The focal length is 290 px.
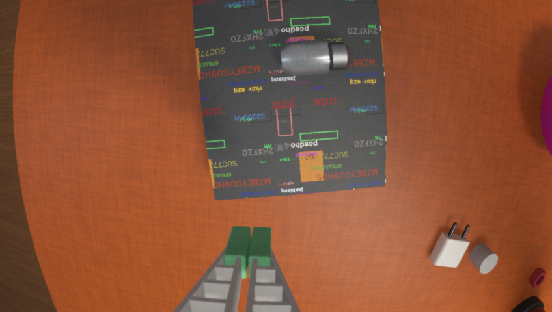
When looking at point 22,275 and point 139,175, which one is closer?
point 139,175

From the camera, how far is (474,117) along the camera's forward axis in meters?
0.217

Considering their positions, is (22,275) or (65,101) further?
(22,275)

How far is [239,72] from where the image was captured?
182mm

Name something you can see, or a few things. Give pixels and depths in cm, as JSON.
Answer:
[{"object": "cylinder", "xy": [483, 258], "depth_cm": 23.1}, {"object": "book", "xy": [283, 111], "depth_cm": 18.8}, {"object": "charger", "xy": [450, 247], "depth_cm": 23.2}, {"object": "plug", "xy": [314, 57], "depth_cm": 15.9}, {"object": "nut", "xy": [537, 277], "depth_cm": 25.4}]

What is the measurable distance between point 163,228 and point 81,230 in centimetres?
10.5

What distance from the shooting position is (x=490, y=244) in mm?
251

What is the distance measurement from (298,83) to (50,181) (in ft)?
0.893

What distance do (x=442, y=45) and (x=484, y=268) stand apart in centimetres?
23.1

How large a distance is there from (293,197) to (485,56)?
0.726 ft

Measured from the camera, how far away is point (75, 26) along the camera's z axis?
0.200m

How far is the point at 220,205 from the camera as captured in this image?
9.44 inches

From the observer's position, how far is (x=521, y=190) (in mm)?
235

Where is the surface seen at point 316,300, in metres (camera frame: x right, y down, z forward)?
(0.042, 0.149, 0.266)

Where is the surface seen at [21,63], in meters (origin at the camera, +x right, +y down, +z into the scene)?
(-0.271, -0.099, 0.207)

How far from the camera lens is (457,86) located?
0.691 feet

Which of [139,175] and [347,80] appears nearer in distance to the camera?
[347,80]

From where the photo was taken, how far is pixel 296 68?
16.3cm
